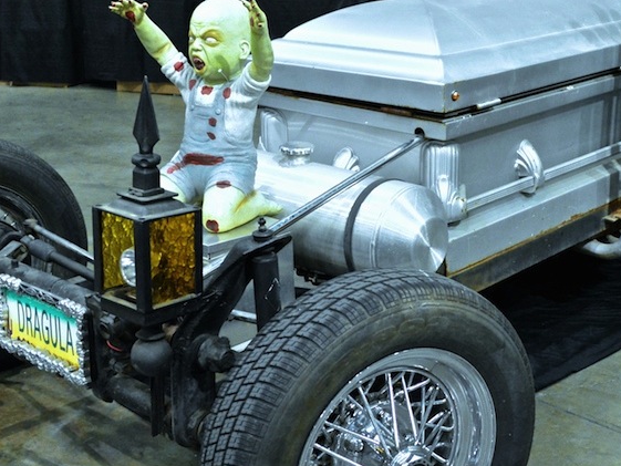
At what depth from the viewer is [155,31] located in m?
3.31

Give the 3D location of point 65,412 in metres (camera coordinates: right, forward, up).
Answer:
(-0.75, 3.72, -0.55)

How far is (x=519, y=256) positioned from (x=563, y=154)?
0.45 metres

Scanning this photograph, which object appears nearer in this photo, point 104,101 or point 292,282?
point 292,282

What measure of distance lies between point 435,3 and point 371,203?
94cm

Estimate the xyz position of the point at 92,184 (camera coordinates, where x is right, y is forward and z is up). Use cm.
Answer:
(-113, 624, 26)

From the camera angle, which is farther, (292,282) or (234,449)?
(292,282)

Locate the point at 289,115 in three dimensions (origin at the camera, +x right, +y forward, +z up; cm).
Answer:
(-7, 394, 39)

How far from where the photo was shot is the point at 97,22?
8979 millimetres

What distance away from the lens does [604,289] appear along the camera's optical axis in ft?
15.2

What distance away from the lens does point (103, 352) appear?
2.79 metres

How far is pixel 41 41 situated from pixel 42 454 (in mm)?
6137

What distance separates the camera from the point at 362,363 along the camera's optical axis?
2.48 meters

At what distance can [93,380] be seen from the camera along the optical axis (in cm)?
280

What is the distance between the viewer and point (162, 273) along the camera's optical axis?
247 cm

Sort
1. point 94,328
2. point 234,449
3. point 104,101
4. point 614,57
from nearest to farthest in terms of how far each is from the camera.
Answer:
point 234,449 < point 94,328 < point 614,57 < point 104,101

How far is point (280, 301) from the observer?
111 inches

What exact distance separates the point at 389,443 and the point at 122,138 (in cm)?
500

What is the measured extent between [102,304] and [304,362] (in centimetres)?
47

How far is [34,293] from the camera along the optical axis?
2.91 meters

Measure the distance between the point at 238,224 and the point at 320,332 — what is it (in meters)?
0.89

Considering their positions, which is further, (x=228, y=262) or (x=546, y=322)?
(x=546, y=322)

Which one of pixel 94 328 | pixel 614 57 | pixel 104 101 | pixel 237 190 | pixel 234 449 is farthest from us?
pixel 104 101
